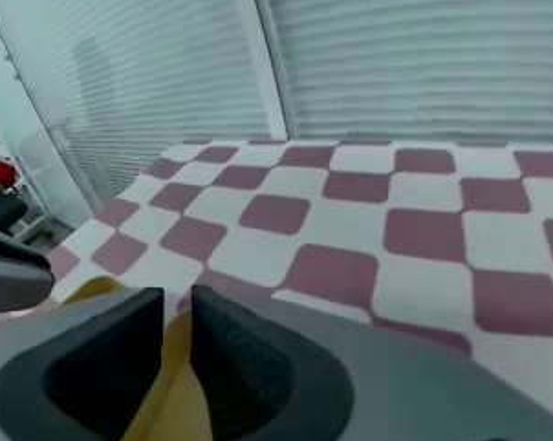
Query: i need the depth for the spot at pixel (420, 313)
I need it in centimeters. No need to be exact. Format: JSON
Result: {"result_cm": 24}
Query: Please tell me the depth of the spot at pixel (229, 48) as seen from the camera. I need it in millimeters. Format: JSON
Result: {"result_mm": 438}
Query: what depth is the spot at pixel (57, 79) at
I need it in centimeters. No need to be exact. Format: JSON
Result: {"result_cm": 64}
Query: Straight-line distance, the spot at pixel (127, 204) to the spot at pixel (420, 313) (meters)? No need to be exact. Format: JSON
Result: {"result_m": 0.44}
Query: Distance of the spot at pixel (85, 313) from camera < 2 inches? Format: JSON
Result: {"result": false}
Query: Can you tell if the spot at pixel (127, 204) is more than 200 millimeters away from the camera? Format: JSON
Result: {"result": true}
